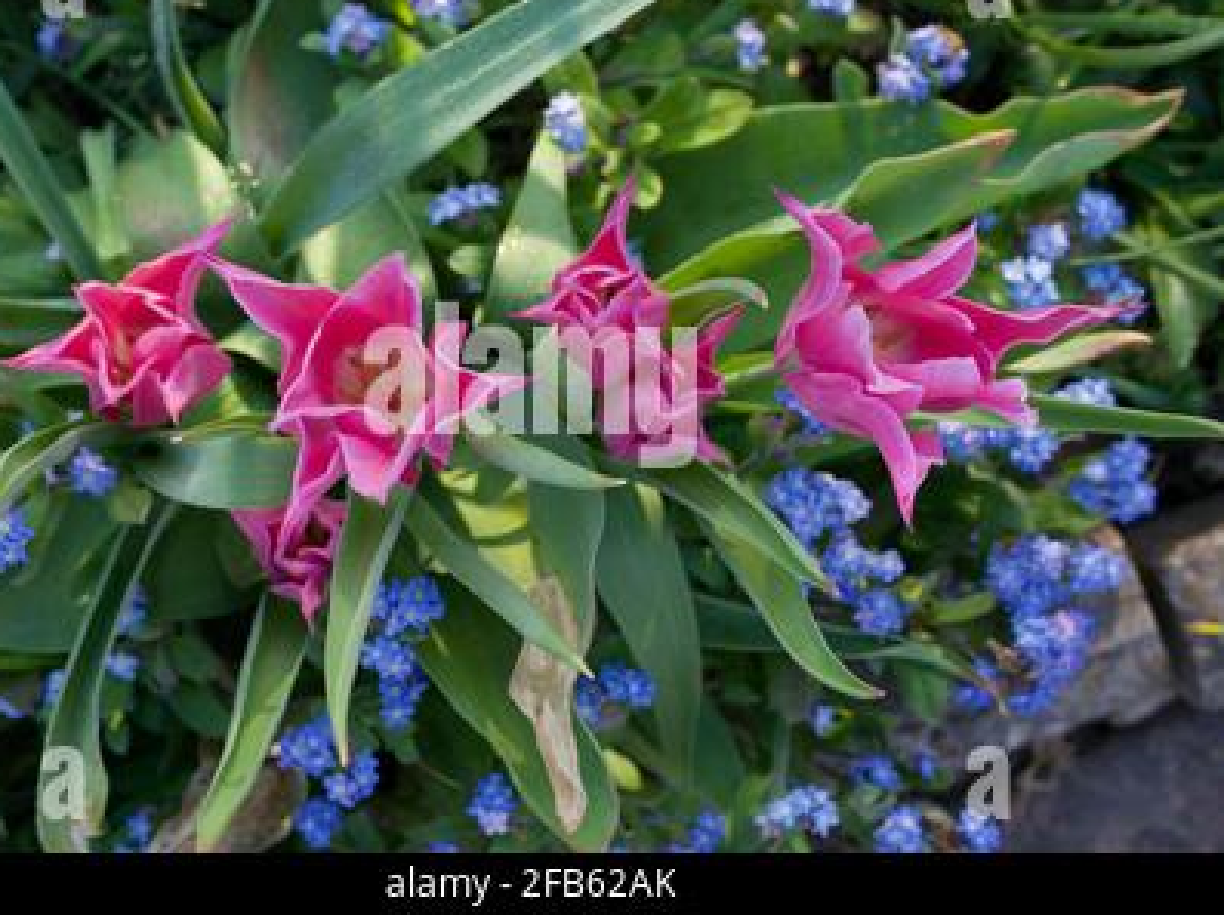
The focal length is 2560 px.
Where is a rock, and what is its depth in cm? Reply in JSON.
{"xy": [1099, 688], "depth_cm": 92.9}
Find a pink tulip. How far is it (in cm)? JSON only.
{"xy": [904, 343], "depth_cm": 67.0}
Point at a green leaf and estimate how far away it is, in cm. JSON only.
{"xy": [870, 183], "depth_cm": 74.1}
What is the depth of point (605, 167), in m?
0.804
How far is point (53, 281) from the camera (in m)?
0.788
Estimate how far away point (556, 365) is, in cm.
67.7
